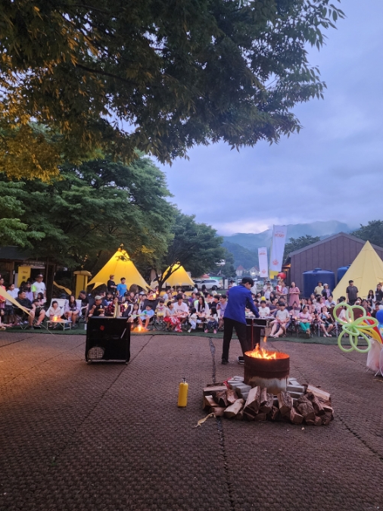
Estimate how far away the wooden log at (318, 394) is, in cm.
498.8
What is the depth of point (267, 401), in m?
4.44
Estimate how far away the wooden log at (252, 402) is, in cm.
447.3
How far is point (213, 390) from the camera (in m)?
5.07
